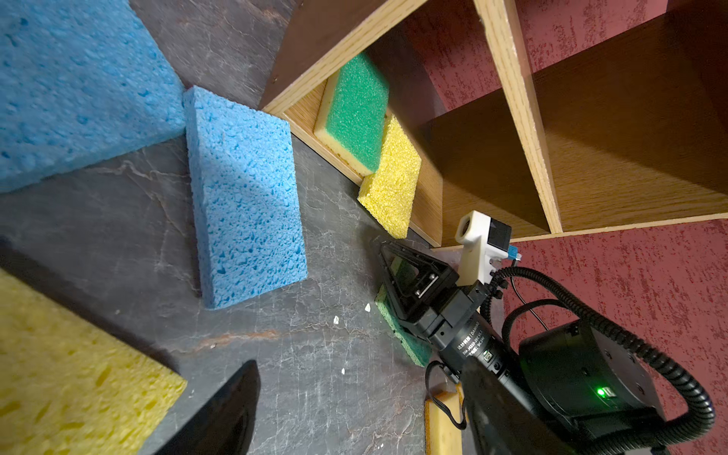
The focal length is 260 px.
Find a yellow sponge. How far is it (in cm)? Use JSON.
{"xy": [388, 187], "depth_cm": 28.1}
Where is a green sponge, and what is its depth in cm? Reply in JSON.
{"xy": [350, 120], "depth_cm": 23.7}
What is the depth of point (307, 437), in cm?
20.0
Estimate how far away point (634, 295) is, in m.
0.625
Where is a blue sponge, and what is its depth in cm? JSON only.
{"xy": [251, 250], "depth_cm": 17.0}
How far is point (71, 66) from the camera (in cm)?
11.6
